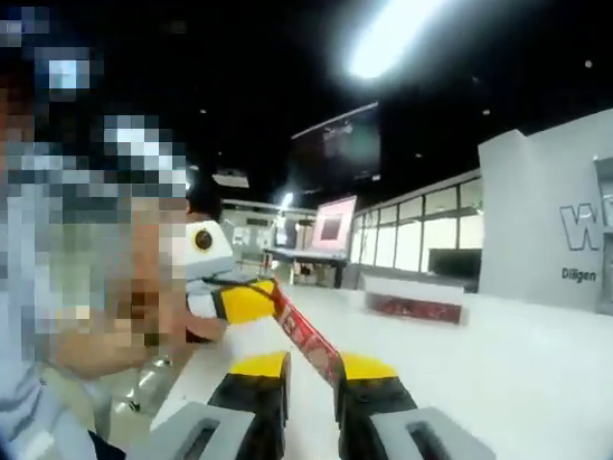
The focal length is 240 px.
- What's the distance from my viewpoint to the spot at (502, 160)? In feet, please.
- Approximately 6.5 ft
- What's the distance from my viewpoint to the spot at (277, 210)? In feet, please.
- Approximately 17.4 ft
- What's the distance from my viewpoint to the spot at (312, 182)? In feet, please.
- Approximately 3.6 ft
- What's the distance from my viewpoint to the spot at (475, 221)? In feet, please.
- Approximately 9.4 ft
- What's the distance from my viewpoint to the spot at (432, 82)? In feet, please.
- Approximately 6.0 ft
- What's the distance from my viewpoint to the spot at (279, 205)? In feet, please.
- Approximately 17.1 ft
- The spot at (502, 160) to the spot at (475, 221), how far? In feet, please.
- Approximately 3.8 ft
- Compute the depth of the spot at (225, 355) in camera coordinates. In feet, please.
- Approximately 0.8 ft
